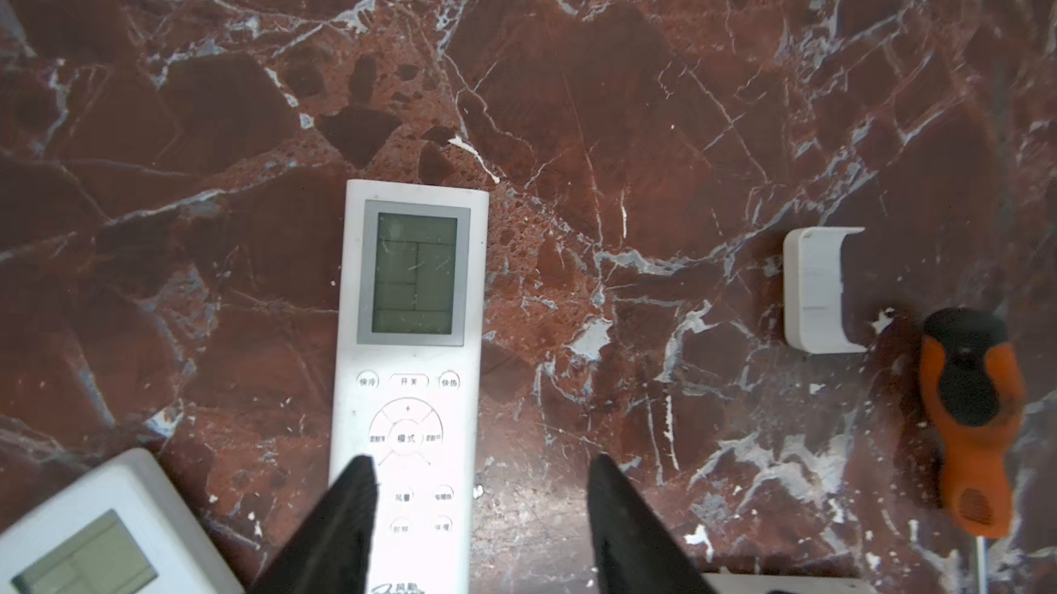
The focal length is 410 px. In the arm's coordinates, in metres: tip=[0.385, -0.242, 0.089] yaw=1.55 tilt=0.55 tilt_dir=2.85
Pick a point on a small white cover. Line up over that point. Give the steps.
Small white cover: pixel (815, 290)
Where the gripper would land: (453, 404)
Error right in the picture ≈ 0.177 m
Error up in the picture ≈ 0.038 m
Picture right, in the arm's axes = (cos(yaw), sin(yaw)) = (cos(1.55), sin(1.55)) = (0.021, 1.000)
Picture up, in the arm's axes = (-sin(yaw), cos(yaw)) = (-1.000, 0.021)
Move = error right × picture right + error up × picture up = 0.177 × (0.021, 1.000) + 0.038 × (-1.000, 0.021) = (-0.034, 0.178) m
New position = tip + move = (0.385, -0.242) + (-0.034, 0.178) = (0.351, -0.064) m
Length of the move = √((-0.034)² + 0.178²) = 0.181 m
Already lined up (within 0.02 m)? 0.181 ≥ 0.02, so no
